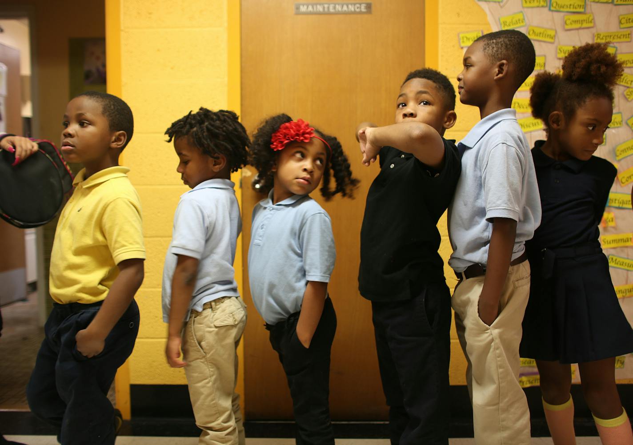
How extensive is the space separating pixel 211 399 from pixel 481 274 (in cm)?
91

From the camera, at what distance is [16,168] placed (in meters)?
1.37

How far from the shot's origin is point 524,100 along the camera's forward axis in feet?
6.61

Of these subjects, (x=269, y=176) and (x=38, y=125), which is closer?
(x=269, y=176)

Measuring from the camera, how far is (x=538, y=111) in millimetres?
1545

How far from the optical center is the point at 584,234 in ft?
4.60

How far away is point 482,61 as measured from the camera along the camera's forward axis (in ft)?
4.20

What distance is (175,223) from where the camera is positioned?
137 cm

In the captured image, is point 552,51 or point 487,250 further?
point 552,51

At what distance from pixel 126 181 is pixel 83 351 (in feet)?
1.75

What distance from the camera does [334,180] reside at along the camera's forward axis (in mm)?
1683

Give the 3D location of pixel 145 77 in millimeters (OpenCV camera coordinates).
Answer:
(-809, -685, 2023)

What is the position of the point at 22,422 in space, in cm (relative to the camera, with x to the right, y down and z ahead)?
(-138, 94, 201)

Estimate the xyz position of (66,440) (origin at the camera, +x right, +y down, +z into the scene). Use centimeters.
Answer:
(-74, 65, 127)

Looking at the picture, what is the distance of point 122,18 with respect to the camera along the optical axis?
201cm

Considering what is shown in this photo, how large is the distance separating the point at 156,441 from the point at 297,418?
0.90 metres

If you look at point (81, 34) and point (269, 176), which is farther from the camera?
point (81, 34)

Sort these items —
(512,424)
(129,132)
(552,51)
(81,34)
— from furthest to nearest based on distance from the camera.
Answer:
(81,34) > (552,51) > (129,132) > (512,424)

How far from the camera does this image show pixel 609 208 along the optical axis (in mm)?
2021

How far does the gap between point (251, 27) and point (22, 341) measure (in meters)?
2.80

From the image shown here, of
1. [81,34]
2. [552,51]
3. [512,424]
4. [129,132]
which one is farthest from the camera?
[81,34]

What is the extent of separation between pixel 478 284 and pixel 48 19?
140 inches

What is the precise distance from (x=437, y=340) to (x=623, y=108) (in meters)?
1.57
